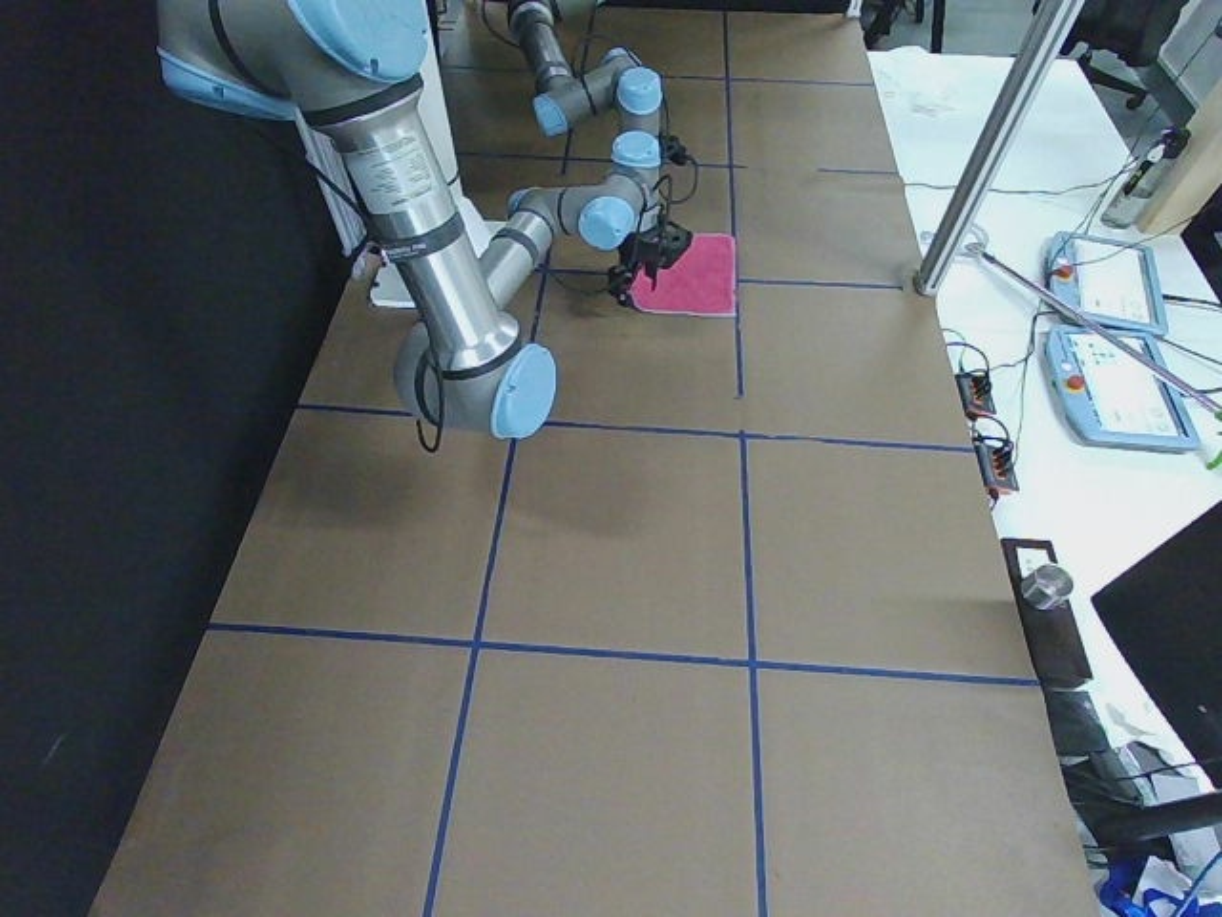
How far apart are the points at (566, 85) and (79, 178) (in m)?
0.836
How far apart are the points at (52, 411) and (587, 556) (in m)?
0.708
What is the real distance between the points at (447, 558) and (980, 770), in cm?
80.4
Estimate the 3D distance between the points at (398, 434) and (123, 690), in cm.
54.6
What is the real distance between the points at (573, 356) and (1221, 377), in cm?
134.1
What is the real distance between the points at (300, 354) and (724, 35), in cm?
153.9
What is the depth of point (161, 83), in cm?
65.3
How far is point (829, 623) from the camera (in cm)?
104.0
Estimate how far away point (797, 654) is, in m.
1.012
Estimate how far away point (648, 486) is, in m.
1.172
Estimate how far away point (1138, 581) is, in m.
0.924
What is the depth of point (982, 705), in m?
0.971
